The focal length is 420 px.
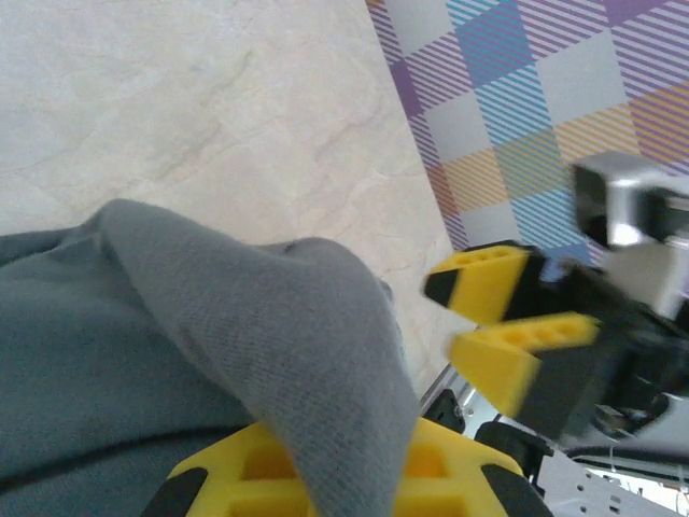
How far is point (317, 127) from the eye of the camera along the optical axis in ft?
1.58

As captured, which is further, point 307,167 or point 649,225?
point 307,167

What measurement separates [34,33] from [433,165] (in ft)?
1.81

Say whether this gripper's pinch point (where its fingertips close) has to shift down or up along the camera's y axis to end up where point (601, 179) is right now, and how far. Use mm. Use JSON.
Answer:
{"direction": "up", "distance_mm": 73}

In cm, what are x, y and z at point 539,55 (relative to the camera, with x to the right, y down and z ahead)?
(26.3, -26.6, 54.5)

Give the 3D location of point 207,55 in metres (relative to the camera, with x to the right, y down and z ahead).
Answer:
(-0.123, -0.191, 0.393)

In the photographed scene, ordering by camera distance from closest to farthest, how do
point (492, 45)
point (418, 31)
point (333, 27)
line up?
point (333, 27)
point (492, 45)
point (418, 31)

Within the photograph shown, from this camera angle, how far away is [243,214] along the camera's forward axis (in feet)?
1.31

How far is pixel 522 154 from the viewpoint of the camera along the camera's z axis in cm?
61.0

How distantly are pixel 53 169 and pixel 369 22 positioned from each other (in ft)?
1.52

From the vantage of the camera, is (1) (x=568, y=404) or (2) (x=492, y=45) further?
(2) (x=492, y=45)

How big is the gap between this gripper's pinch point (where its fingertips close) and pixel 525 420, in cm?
13.2

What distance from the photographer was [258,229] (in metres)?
0.41

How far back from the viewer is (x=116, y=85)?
0.33 m

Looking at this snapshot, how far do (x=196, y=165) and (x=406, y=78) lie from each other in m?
0.43

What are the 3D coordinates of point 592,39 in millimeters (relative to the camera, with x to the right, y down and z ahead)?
(308, -267, 506)

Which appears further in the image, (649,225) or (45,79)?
(45,79)

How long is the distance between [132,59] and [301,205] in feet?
0.65

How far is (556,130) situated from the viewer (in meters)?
0.57

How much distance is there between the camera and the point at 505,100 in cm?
59.4

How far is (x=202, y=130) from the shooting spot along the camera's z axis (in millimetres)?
380

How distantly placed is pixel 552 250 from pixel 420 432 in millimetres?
649

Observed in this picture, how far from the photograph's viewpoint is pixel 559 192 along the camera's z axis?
60.1 centimetres

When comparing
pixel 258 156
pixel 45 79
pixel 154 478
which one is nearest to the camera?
pixel 154 478

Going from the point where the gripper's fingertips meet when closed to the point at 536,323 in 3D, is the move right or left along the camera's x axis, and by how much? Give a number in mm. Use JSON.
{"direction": "right", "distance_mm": 91}

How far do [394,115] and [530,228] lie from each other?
0.27 metres

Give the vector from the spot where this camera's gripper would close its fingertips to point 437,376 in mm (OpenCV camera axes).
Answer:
(137, 126, 491)
